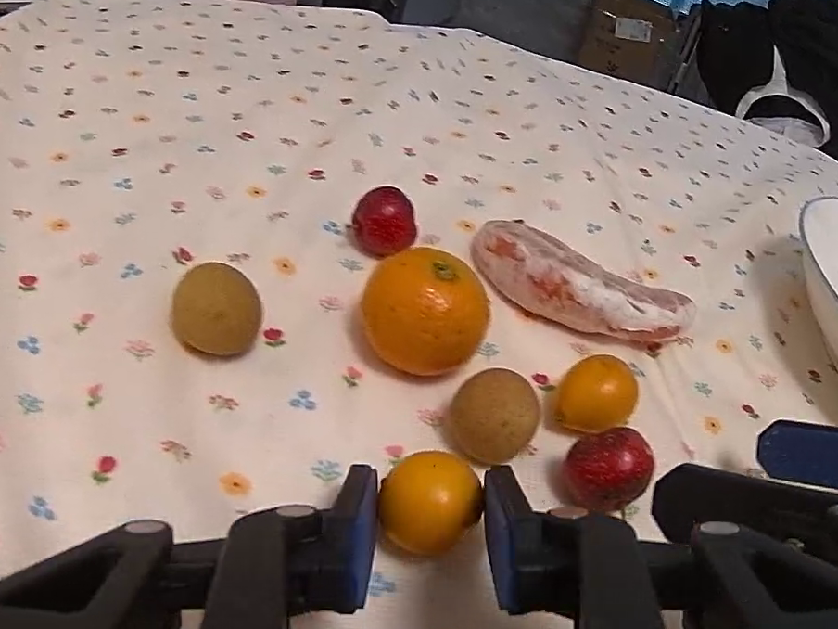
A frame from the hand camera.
Q: For the dull green oval fruit at (217,307) to be kept by the crop, which half of the frame should be trimmed off, left or right?
A: right
Q: Suppose this picture is shown in an ordinary, unmirrored preview. Does the small round citrus at (428,495) appear on the right or left side of the dull green oval fruit at (217,307)?
A: right
Q: If arms enter from the left and right edges of the photo and the nearer arm always does the grasp, should the left arm take the small red fruit at (608,470)?
A: no
Q: To stack the small red fruit at (608,470) on top of the small round citrus at (428,495), which way across the picture must the small red fruit at (608,470) be moved, left or right?
A: left
Q: If the screen darkens row by row starting at the top, which of the dull green oval fruit at (217,307) or the small red fruit at (608,470) goes dark first?
A: the dull green oval fruit
